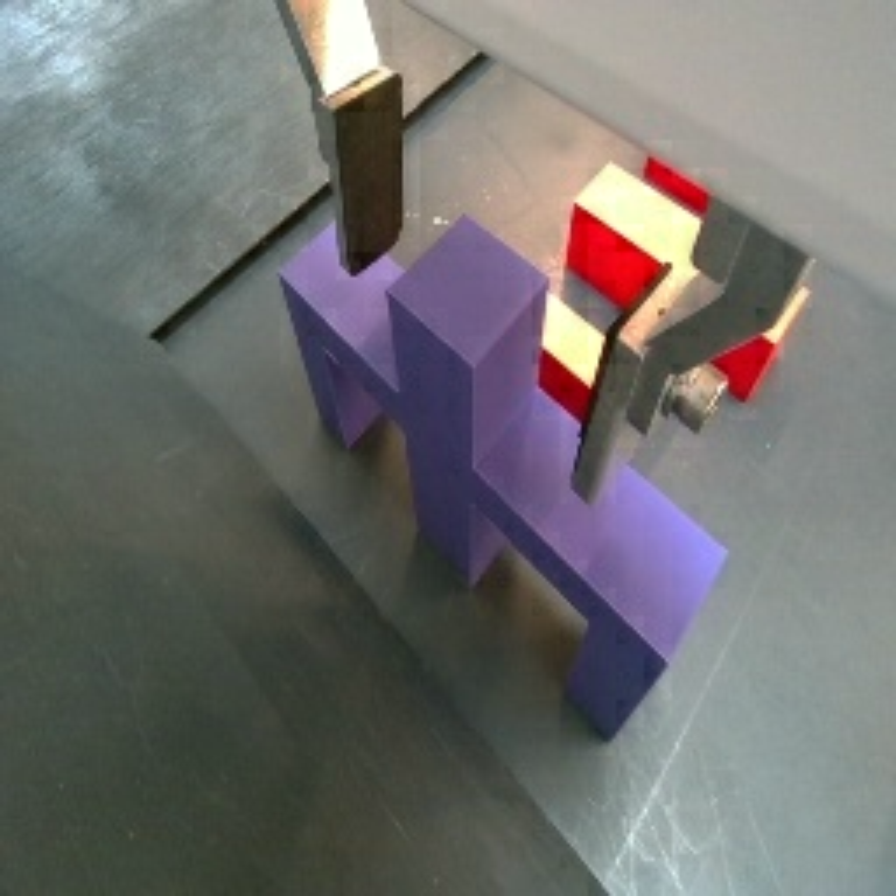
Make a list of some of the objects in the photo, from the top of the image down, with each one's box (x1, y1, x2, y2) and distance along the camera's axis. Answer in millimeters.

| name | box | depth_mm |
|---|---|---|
| red block | [644, 158, 710, 214] | 302 |
| red block | [567, 206, 662, 308] | 260 |
| purple block structure | [280, 217, 724, 738] | 134 |
| red block | [714, 287, 808, 402] | 232 |
| red block | [539, 350, 592, 424] | 225 |

